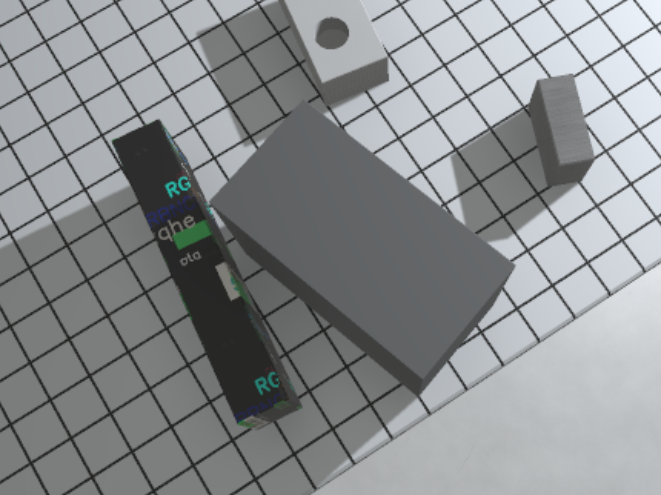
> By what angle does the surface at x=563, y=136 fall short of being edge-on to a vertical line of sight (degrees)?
About 90°
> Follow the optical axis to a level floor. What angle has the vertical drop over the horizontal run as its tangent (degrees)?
About 74°
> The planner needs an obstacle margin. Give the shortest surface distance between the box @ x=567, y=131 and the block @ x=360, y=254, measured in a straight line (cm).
About 7.9 cm
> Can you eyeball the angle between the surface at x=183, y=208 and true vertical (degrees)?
About 90°
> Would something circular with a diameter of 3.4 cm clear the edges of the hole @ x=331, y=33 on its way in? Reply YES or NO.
NO
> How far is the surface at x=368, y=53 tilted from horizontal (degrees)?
About 1°
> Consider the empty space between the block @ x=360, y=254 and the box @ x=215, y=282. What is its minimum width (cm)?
About 0.8 cm
